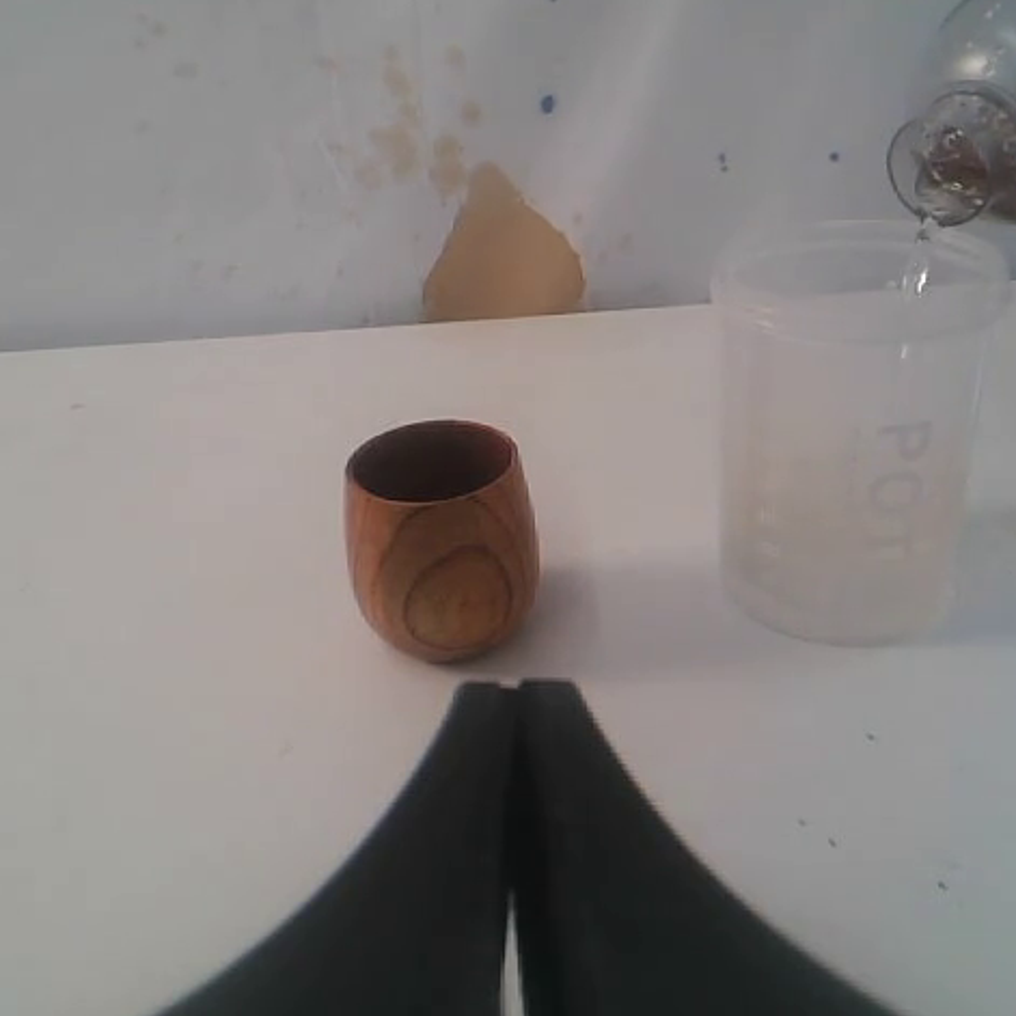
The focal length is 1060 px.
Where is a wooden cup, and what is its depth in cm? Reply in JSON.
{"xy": [441, 514], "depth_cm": 37.0}
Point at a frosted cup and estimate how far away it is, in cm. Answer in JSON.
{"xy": [853, 359], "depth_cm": 34.6}
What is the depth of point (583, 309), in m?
0.738
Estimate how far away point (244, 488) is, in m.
0.538
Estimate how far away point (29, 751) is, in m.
0.382
